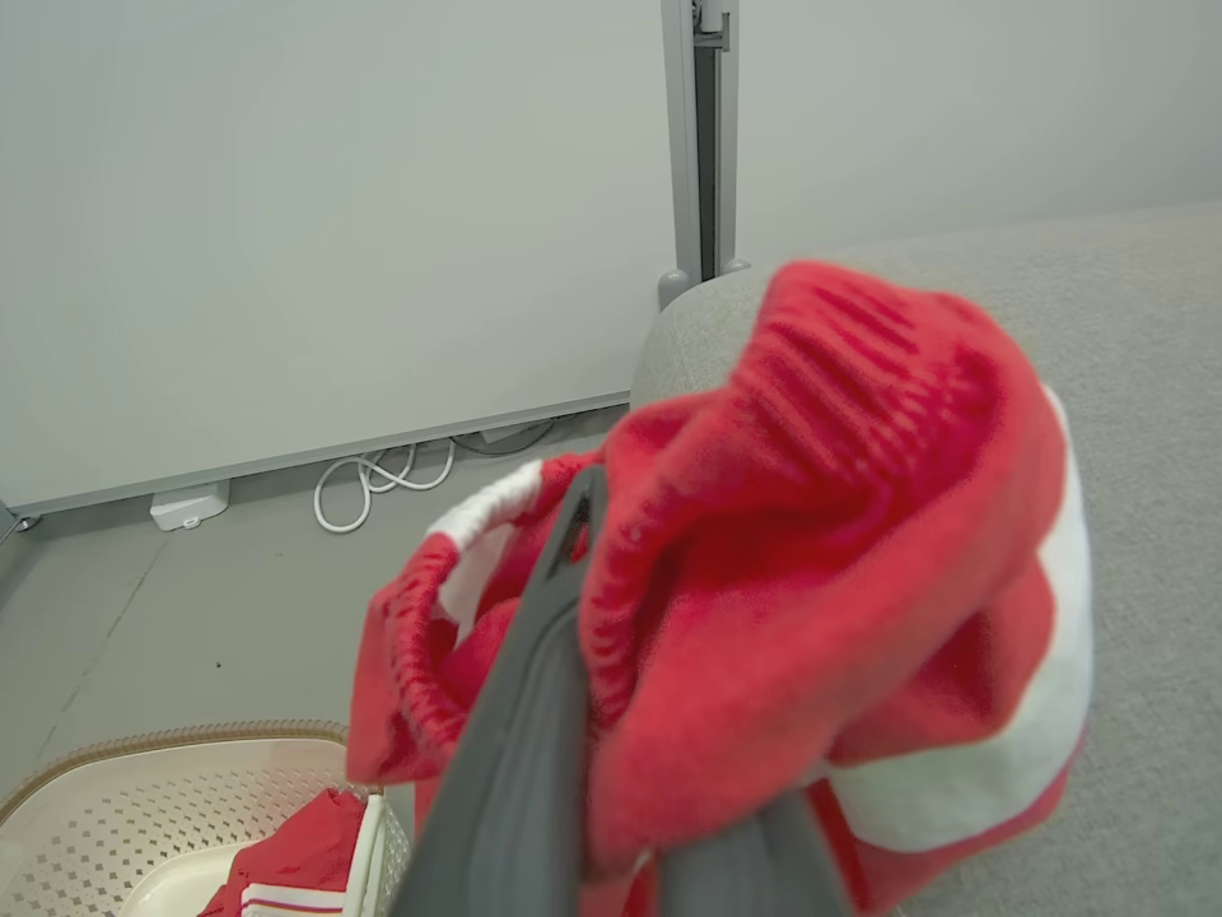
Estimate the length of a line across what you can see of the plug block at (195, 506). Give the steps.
Actual size ≈ 10.1 cm
Opposite edges: (151, 515), (228, 500)
Size in the image = √((228 - 151)² + (515 - 500)²) = 78 px
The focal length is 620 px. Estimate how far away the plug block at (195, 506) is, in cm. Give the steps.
Depth = focal length × actual size / size in the image = 620 × 10.1 / 78 = 80.3 cm
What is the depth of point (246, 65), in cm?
55.8
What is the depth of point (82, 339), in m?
0.684
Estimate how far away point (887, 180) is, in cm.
72.1
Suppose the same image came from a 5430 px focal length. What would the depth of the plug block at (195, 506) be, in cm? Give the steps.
Depth = focal length × actual size / size in the image = 5430 × 10.1 / 78 = 703.1 cm
